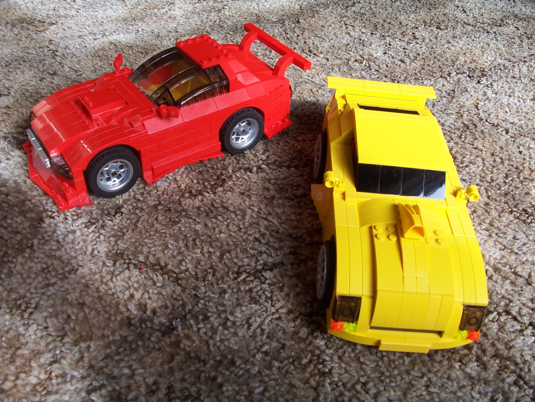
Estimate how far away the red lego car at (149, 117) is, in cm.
47.1
